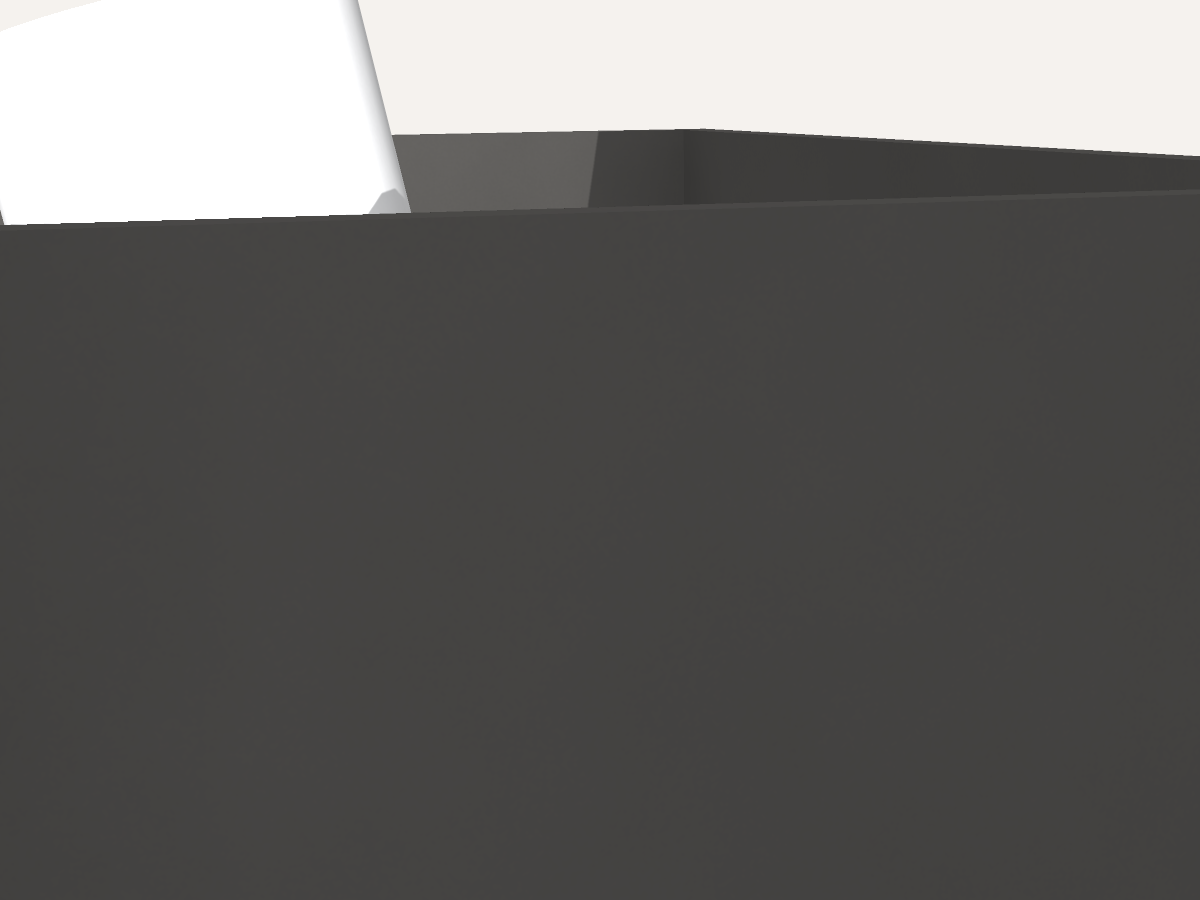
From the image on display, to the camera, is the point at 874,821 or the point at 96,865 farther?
the point at 874,821

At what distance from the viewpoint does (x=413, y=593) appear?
244mm

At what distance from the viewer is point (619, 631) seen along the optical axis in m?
0.252

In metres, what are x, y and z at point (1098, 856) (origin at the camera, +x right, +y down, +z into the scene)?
(0.064, 0.052, 0.276)

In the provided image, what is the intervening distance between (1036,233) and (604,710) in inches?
3.05

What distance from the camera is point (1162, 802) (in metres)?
0.277

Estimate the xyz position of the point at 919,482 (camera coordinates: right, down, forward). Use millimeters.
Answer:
(39, 4, 260)

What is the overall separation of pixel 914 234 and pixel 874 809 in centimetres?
7.1

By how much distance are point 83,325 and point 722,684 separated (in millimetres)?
86

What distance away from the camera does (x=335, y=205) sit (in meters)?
0.454

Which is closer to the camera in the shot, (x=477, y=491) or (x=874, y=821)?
(x=477, y=491)

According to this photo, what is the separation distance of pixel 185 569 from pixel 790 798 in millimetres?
79

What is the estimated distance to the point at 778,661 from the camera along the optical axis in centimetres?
25.9

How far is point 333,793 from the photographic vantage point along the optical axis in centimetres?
24.6

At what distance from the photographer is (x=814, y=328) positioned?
253 millimetres

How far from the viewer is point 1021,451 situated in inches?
10.36

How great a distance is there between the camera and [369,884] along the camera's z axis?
249 millimetres

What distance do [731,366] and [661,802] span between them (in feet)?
0.174

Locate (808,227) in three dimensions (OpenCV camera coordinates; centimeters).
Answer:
(2.4, -2.6, 25.1)

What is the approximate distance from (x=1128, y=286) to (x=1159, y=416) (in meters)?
0.017
